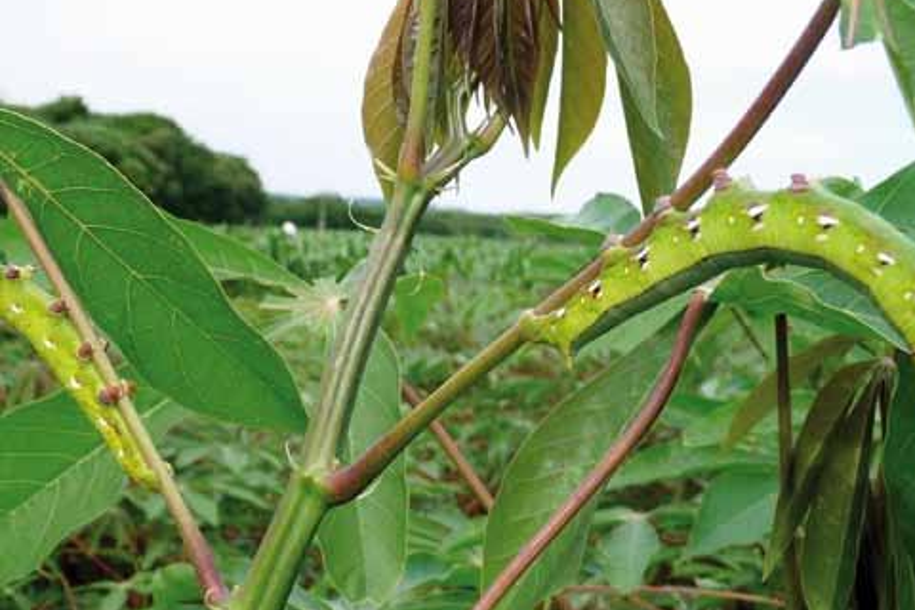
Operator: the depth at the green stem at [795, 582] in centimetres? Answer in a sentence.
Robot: The green stem at [795, 582] has a depth from the camera of 36.3 cm.
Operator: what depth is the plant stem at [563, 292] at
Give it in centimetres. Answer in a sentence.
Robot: The camera depth at the plant stem at [563, 292] is 31.6 cm.
